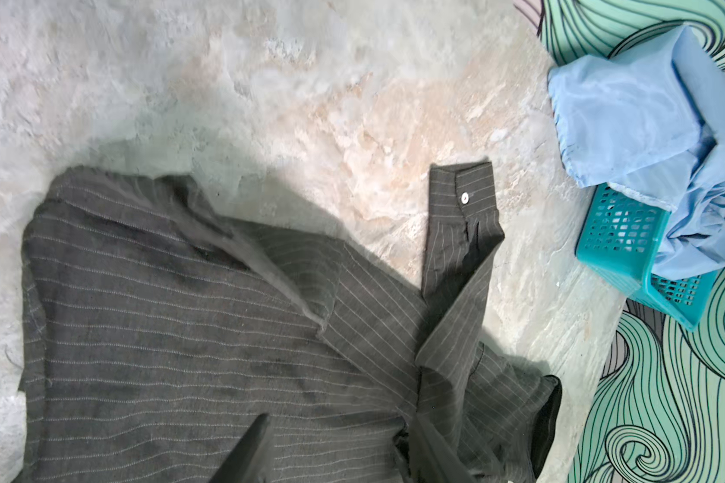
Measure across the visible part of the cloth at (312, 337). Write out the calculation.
Actual span ≈ 41.3 cm
Opposite edges: (24, 341), (478, 335)
Span in the image = √((478 − 24)² + (341 − 335)²) = 454 px
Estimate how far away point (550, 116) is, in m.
0.41
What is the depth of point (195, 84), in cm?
20.5
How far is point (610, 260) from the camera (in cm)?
45.3
